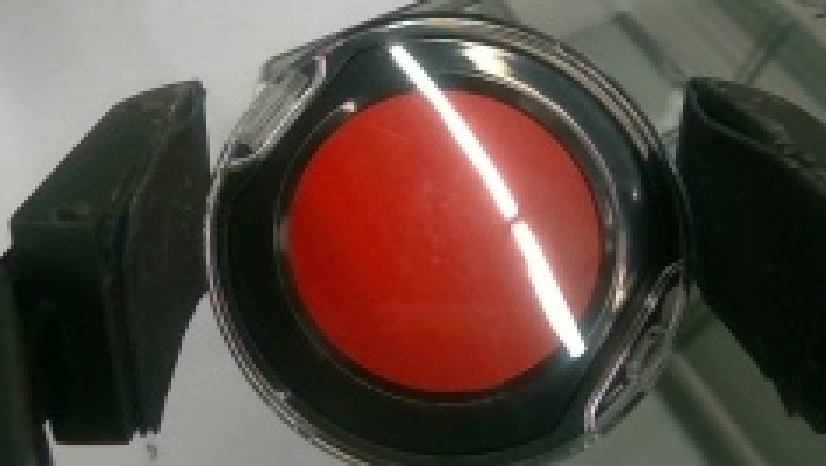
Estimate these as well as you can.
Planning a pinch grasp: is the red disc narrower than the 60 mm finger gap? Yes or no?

yes

